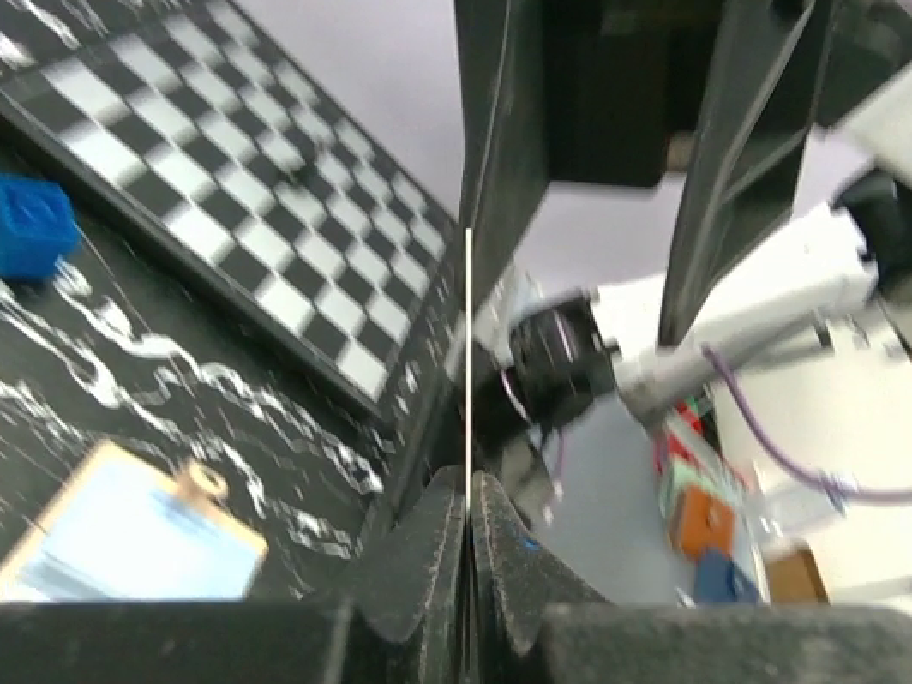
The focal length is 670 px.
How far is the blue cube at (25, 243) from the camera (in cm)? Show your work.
Actual span ≈ 5.3 cm
Edge pixels: (19, 280), (37, 180)
Span in pixels = √((37 - 19)² + (280 - 180)²) = 102 px
Distance = focal length × actual span / span in pixels = 670 × 5.3 / 102 = 34.8 cm
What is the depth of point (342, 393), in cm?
47.4
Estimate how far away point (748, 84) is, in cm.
15.4
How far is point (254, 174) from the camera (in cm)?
51.3
